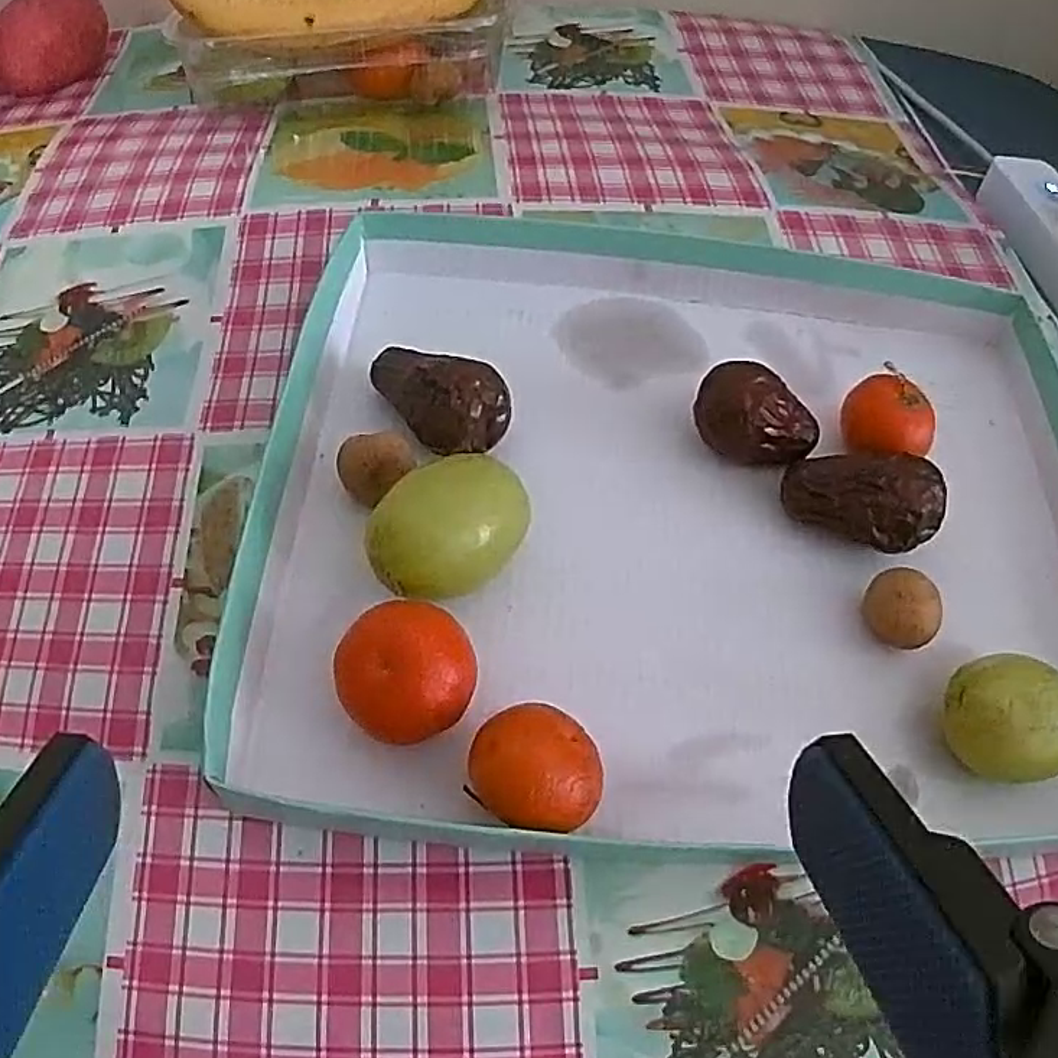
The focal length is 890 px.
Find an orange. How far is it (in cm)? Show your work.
Pixel: (536, 765)
Opposite edges: (465, 767), (604, 767)
Span in the image = 604 - 465 = 139 px
Actual span: about 3.5 cm
Depth = focal length * actual span / span in the image = 890 * 3.5 / 139 = 22.4 cm
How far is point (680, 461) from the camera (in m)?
0.30
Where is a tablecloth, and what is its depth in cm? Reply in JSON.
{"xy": [338, 953], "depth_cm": 21.0}
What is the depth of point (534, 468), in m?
0.30
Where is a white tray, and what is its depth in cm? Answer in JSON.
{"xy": [295, 404], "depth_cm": 29.1}
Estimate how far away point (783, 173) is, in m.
0.39
